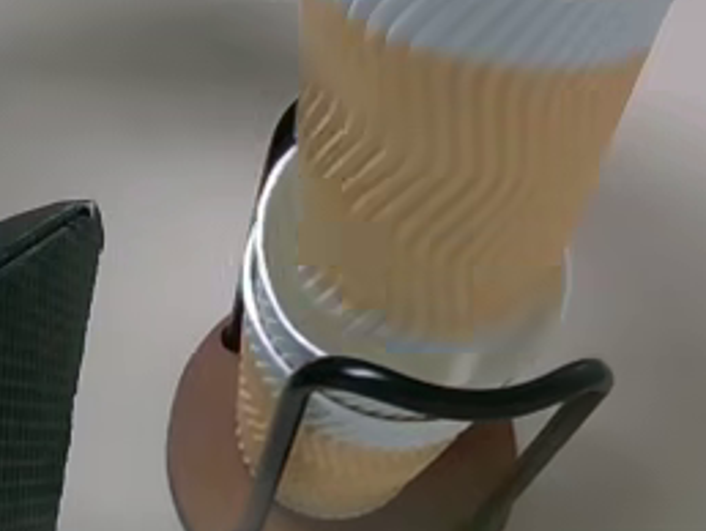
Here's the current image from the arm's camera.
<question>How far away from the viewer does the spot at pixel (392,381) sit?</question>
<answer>21 centimeters</answer>
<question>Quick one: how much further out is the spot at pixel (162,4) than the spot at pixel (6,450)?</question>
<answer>33 centimeters</answer>
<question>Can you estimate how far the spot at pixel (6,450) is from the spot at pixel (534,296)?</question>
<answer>16 centimeters</answer>
